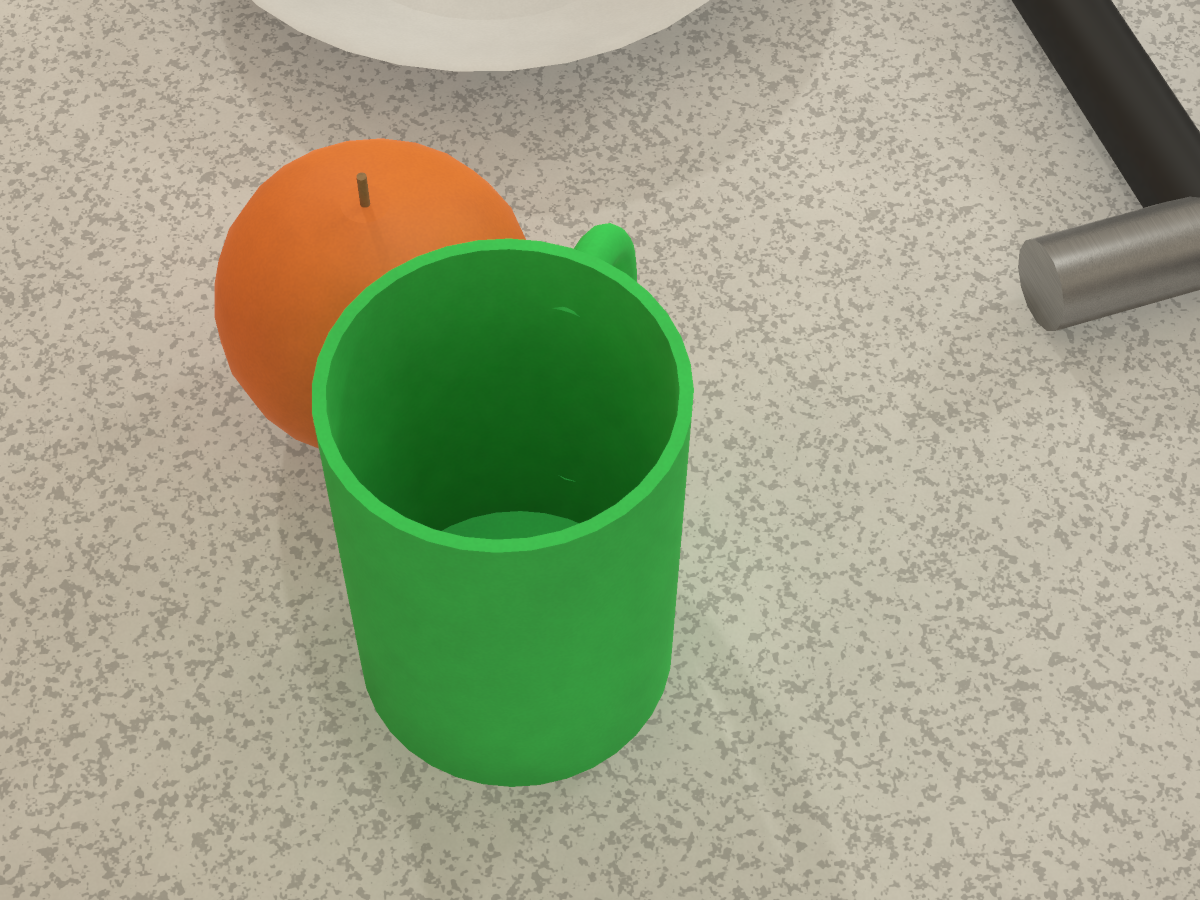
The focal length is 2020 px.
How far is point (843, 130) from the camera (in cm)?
61.5
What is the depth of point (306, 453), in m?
0.55
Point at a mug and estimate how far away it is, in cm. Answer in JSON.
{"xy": [509, 448], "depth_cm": 51.0}
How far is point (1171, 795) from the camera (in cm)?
49.7
